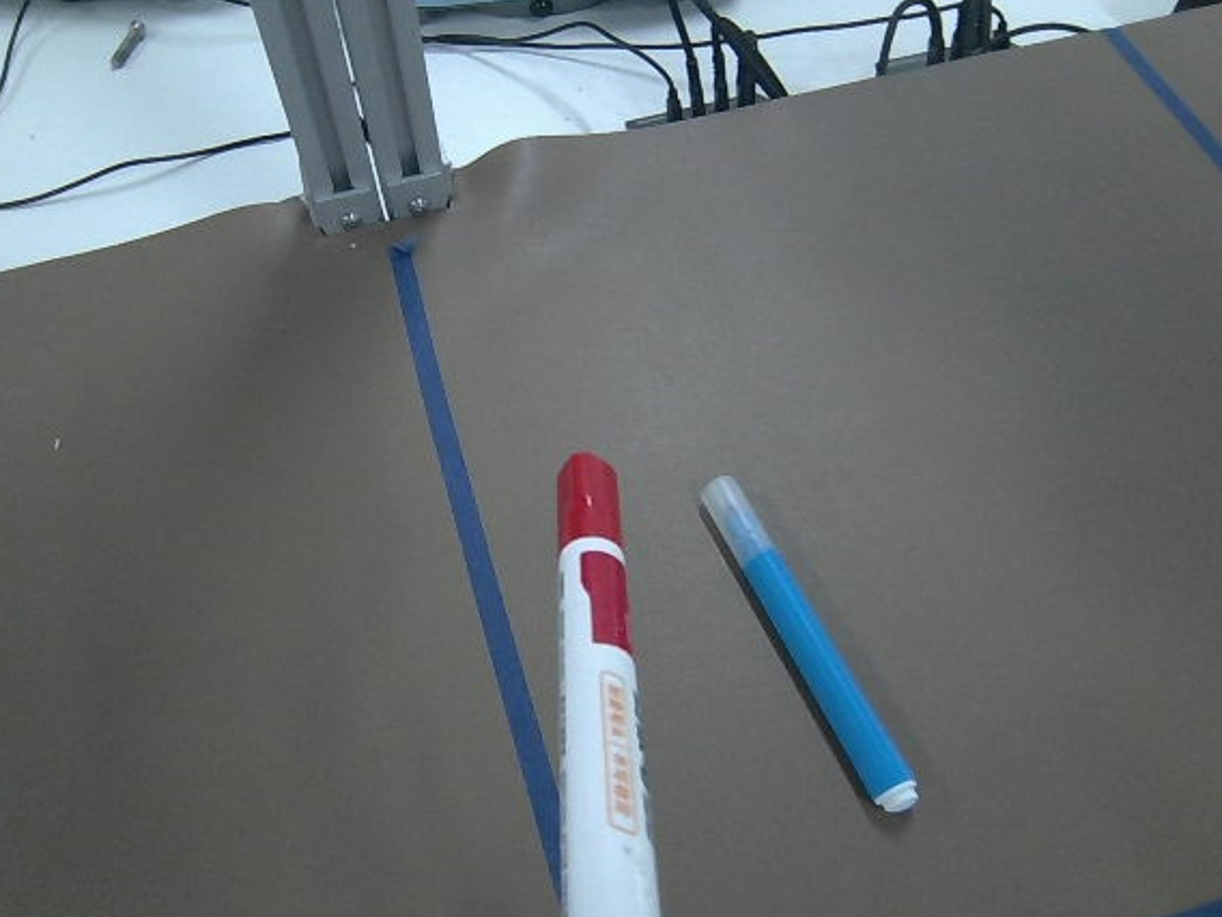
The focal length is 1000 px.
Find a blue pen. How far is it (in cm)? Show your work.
Position in the image: (891, 782)
Opposite edges: (710, 485), (906, 809)
Size in pixels = √((906 − 710)² + (809 − 485)²) = 379 px
Physical size ≈ 13.4 cm
Depth = focal length × physical size / size in pixels = 1000 × 13.4 / 379 = 35.4 cm
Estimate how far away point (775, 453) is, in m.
0.41
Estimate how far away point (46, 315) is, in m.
0.46
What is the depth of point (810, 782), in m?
0.34
